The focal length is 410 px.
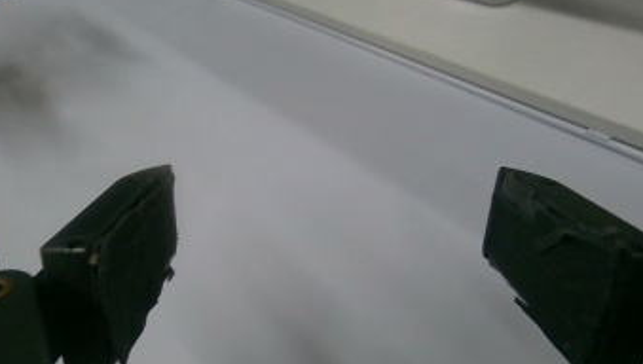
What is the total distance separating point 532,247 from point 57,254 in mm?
79

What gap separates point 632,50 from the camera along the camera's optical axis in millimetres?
232

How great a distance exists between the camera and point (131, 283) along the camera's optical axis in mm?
73

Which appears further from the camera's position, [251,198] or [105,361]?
[251,198]

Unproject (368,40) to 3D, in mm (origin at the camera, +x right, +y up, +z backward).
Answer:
(32, 97, -284)

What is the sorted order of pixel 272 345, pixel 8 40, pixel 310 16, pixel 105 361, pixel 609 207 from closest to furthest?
pixel 105 361, pixel 272 345, pixel 609 207, pixel 310 16, pixel 8 40

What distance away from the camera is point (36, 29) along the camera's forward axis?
1.266 ft

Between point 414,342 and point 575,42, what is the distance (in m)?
0.195

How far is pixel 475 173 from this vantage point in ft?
0.689

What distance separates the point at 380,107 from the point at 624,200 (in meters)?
0.126

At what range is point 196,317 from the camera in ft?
0.577

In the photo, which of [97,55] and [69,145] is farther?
[97,55]

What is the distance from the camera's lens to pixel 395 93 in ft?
0.842

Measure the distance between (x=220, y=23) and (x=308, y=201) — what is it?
214 mm

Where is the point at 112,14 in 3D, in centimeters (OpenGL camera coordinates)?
(-20.6, 16.6, -38.6)

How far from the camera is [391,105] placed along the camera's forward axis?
25.0 centimetres

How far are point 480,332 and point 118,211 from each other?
0.461 ft

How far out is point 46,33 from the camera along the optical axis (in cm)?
37.9

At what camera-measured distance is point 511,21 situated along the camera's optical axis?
26.4cm

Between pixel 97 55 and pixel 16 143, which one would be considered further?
pixel 97 55

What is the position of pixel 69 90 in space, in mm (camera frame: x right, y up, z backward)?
(-199, 72, -307)

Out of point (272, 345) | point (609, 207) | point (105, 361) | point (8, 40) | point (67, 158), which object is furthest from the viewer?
point (8, 40)

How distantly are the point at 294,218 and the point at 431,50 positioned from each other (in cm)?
13.8
